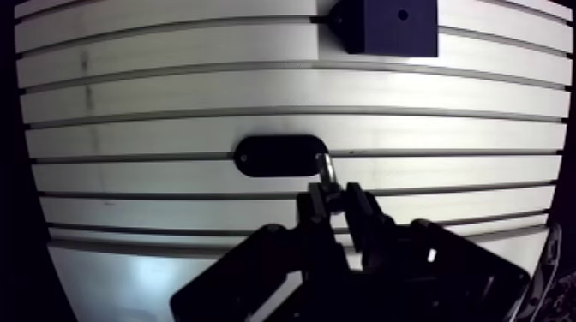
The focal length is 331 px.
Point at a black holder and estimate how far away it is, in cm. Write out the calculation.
Pixel: (274, 156)
Endpoints: (280, 135), (280, 176)
Apparent size = 176 - 135 = 41 px
Real size ~ 4.5 cm
Distance = focal length * real size / apparent size = 331 * 4.5 / 41 = 36.3 cm
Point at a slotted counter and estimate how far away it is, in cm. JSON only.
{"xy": [171, 95], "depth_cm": 35.0}
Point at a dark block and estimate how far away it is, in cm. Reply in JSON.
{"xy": [378, 35], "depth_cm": 26.4}
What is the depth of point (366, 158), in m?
0.372
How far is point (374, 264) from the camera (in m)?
0.123
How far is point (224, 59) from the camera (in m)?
0.337
